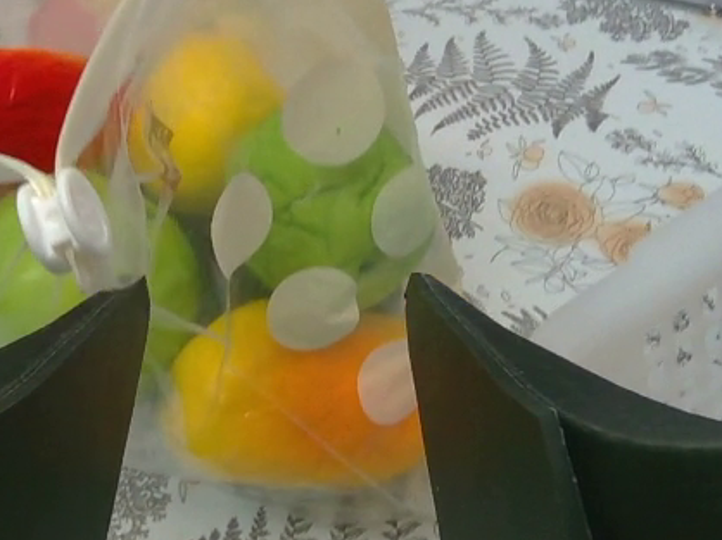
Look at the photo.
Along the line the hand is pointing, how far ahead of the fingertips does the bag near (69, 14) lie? 4.8 inches.
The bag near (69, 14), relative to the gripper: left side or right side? Left.
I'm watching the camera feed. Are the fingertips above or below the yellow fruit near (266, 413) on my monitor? Above.
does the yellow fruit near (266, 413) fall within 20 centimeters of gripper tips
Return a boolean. True
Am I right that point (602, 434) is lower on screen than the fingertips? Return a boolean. True.
